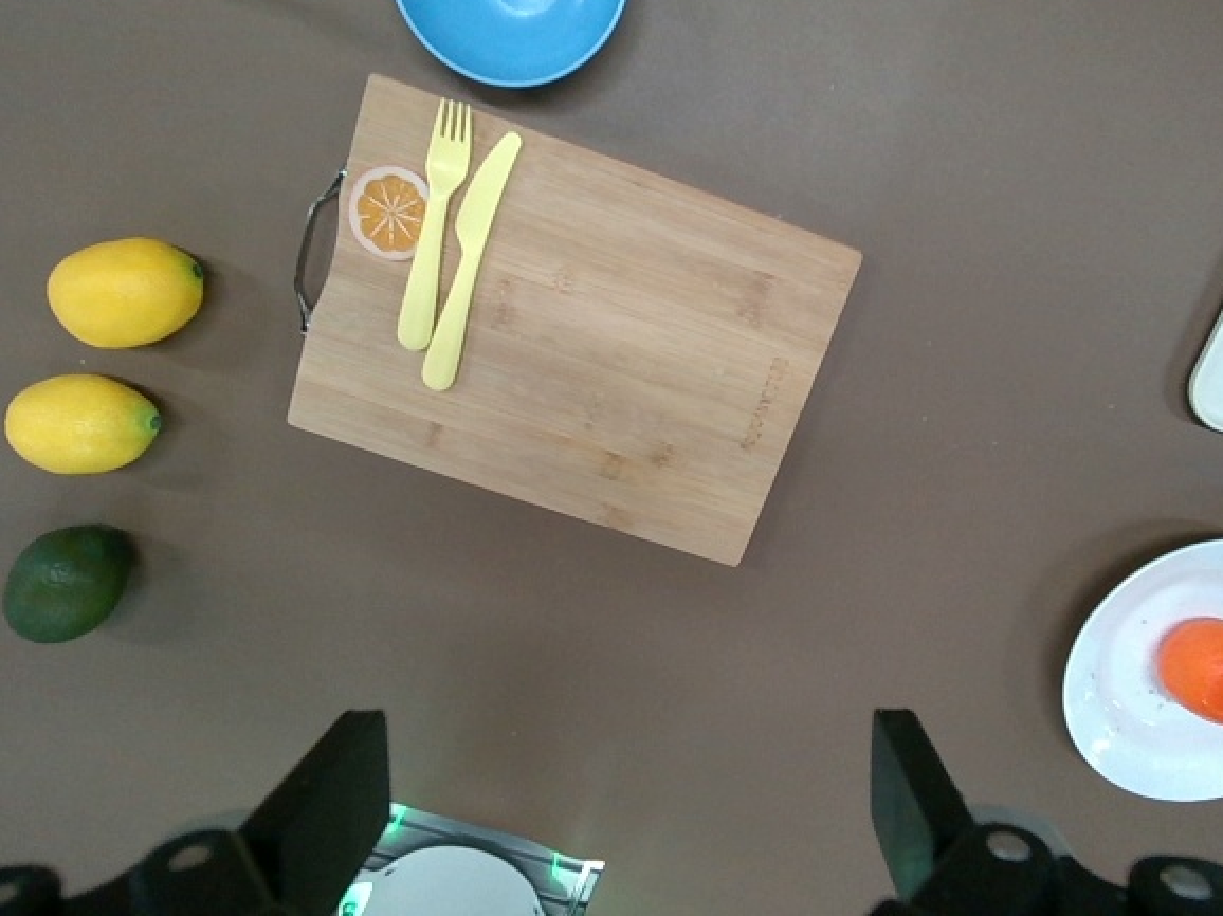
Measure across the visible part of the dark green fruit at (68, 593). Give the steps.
Physical span ≈ 7.4 cm
Edges: (68, 527), (68, 639)
Span in pixels = 639 - 527 = 112 px
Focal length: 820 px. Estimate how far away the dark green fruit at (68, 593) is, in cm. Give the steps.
Distance from the camera = focal length · physical span / span in pixels = 820 · 7.4 / 112 = 54.2 cm
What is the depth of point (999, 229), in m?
0.545
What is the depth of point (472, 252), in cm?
52.2
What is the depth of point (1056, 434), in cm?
58.5
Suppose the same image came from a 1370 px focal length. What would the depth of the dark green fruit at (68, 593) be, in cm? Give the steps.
Distance from the camera = focal length · physical span / span in pixels = 1370 · 7.4 / 112 = 90.5 cm
